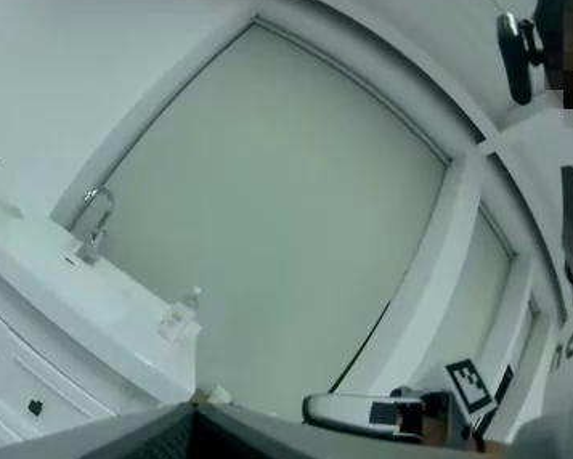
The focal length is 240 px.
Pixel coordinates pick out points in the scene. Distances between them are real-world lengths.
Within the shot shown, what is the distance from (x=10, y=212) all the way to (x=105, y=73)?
812mm

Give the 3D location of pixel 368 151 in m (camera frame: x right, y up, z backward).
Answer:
(0.482, 0.452, -1.489)

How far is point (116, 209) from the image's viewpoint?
936 mm

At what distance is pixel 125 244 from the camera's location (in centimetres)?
92.0

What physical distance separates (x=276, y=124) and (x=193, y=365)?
48.31 inches

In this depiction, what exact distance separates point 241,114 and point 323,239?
76.2 centimetres

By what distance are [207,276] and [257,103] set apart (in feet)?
3.150

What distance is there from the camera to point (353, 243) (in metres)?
1.324

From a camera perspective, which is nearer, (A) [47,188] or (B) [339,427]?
(B) [339,427]

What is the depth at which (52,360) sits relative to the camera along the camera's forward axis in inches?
10.18

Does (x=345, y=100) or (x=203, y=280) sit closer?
(x=203, y=280)

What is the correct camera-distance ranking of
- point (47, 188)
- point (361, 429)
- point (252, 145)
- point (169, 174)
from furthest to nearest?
point (252, 145)
point (169, 174)
point (47, 188)
point (361, 429)

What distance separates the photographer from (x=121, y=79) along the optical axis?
91.2 centimetres

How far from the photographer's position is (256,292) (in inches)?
42.81

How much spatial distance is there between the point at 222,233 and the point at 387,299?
0.959 meters

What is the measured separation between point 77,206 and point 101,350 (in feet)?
2.931

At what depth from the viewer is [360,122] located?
4.992 ft

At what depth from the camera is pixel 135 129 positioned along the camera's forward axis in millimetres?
993

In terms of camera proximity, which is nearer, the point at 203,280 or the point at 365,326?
the point at 203,280

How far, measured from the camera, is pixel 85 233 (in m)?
0.859

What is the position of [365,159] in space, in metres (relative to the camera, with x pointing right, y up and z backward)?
(0.453, 0.398, -1.466)

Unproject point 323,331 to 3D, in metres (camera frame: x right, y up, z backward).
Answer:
(0.203, -0.491, -1.173)

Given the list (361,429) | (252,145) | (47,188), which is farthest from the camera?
(252,145)
